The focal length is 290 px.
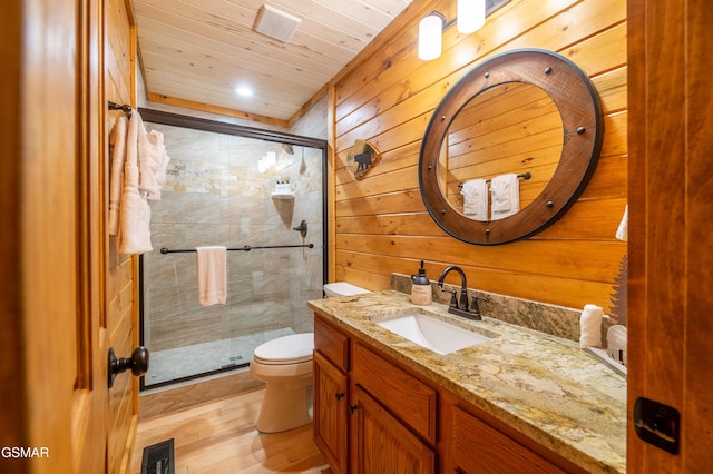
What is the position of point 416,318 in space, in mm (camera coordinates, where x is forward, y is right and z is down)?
(1410, 288, 395)

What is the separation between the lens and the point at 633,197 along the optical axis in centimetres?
42

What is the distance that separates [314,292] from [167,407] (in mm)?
1301

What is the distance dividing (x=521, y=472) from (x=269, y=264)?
279 cm

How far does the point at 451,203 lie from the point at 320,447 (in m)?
1.40

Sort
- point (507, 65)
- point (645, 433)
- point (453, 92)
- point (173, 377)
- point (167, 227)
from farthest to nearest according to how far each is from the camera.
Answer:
point (167, 227), point (173, 377), point (453, 92), point (507, 65), point (645, 433)

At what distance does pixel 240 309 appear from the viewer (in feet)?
9.75

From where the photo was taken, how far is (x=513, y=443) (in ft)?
2.08

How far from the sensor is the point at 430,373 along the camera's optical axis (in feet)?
2.63

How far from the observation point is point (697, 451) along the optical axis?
1.13 ft

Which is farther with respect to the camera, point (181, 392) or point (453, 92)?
point (181, 392)

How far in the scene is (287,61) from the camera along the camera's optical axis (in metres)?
2.20

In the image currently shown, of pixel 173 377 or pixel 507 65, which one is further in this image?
pixel 173 377

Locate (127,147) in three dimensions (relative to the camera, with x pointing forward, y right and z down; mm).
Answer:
(1191, -933, -366)

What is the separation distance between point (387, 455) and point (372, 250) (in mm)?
1190

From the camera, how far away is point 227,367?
7.54 ft

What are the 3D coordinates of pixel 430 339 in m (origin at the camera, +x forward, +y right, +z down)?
(1.33, 0.34, 0.47)

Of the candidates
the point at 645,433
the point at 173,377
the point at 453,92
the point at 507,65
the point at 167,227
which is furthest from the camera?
the point at 167,227

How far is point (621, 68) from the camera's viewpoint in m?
0.90

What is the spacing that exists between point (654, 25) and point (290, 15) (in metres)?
1.88

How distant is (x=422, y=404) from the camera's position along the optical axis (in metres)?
0.86

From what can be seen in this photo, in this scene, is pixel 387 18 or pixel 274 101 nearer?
pixel 387 18

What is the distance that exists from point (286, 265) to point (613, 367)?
2.76 m
